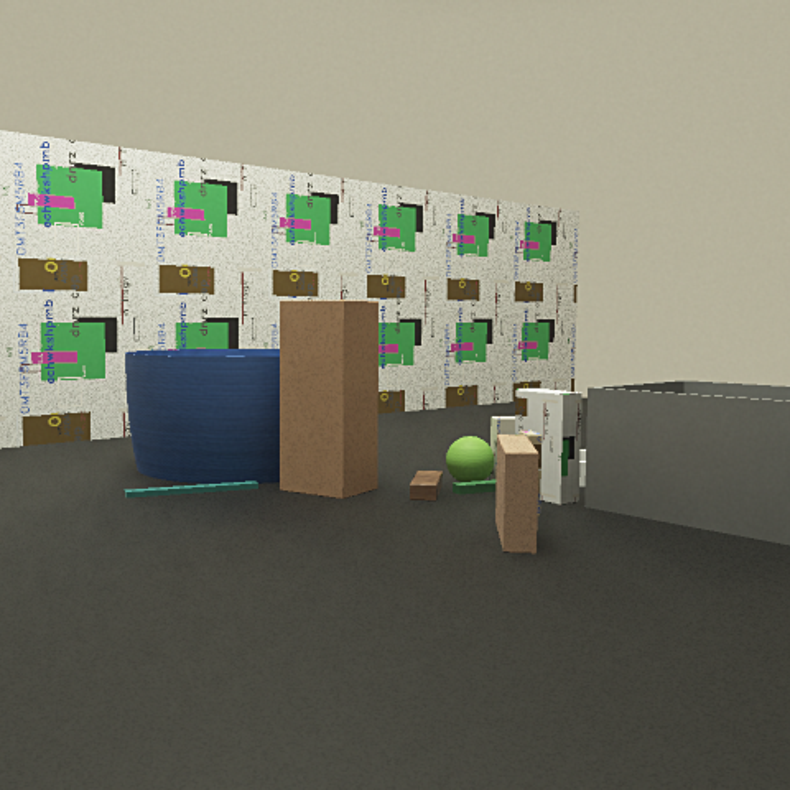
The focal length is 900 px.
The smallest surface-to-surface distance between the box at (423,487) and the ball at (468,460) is 0.009 m.
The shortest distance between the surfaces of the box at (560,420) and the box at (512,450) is 0.086 m.
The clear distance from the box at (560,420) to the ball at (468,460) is 0.040 m.
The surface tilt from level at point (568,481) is 90 degrees.
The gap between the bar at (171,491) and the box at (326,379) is 0.024 m.
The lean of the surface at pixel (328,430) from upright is 0 degrees.
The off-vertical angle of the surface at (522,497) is 0 degrees.
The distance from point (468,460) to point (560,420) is 0.114 m.
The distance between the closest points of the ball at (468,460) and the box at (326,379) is 0.075 m.
